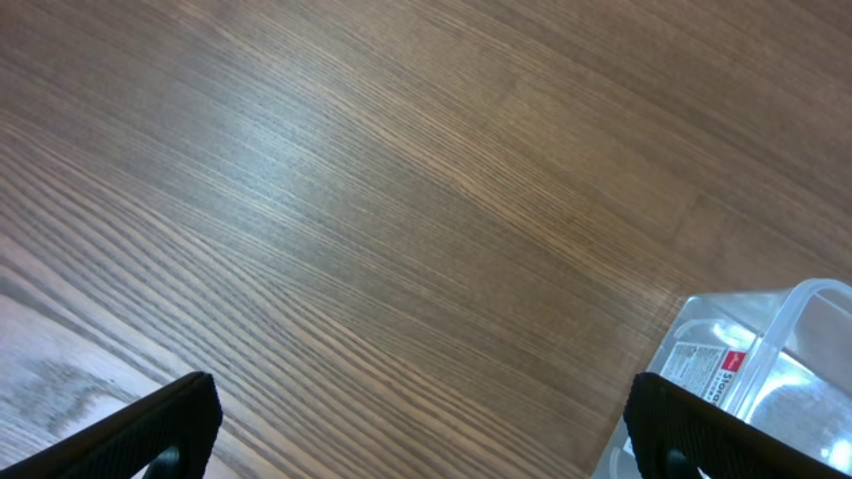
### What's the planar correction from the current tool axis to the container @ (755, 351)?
16.9 centimetres to the right; 7.5 centimetres down

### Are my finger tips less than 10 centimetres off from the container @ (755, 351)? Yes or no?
no

